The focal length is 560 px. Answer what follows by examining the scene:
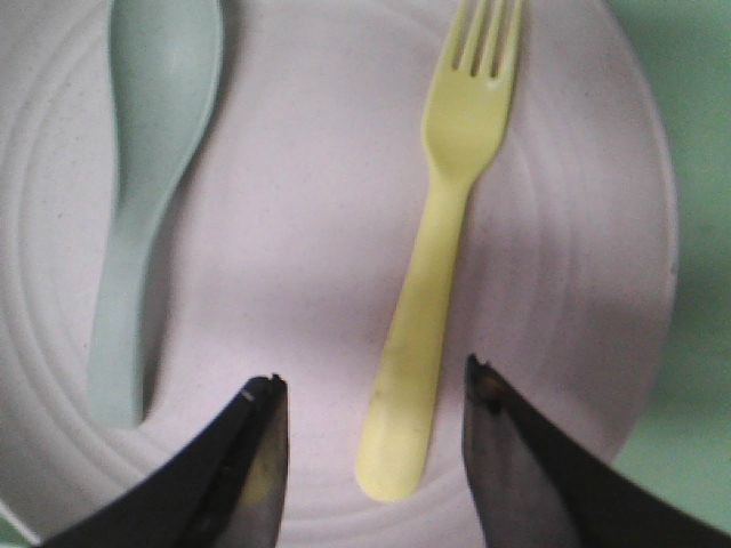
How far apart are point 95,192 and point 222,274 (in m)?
0.05

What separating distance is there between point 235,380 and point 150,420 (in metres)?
0.03

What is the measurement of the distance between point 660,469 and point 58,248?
21.2 centimetres

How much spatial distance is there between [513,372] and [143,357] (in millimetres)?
124

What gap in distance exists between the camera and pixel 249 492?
3.37 inches

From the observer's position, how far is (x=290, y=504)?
0.630 feet

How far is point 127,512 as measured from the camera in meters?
0.07

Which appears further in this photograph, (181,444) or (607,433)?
(181,444)

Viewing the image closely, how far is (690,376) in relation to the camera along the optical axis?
18.2 cm

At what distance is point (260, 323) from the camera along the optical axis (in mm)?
188

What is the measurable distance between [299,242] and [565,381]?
0.311 feet

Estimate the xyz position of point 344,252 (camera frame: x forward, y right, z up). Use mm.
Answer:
(185, -6, 3)

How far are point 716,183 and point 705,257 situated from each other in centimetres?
2.3

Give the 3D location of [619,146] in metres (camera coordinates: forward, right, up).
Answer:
(0.172, 0.078, 0.035)

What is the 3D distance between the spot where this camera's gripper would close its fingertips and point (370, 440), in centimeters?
7.2

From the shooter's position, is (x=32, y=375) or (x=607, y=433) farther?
(x=32, y=375)

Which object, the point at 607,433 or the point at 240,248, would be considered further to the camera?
the point at 240,248

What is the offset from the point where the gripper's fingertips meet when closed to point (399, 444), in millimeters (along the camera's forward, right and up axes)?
(64, 9, -27)

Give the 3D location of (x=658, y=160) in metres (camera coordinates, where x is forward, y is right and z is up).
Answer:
(0.169, 0.088, 0.030)

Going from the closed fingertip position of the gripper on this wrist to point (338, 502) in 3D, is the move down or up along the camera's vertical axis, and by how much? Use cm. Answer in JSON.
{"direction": "down", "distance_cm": 5.0}

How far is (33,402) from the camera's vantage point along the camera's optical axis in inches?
7.48

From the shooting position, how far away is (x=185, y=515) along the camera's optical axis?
6.8cm

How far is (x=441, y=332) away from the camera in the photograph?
17.7 centimetres

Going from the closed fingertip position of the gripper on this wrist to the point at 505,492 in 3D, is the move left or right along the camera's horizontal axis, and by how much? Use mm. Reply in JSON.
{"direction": "right", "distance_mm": 19}

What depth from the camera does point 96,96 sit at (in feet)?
0.61
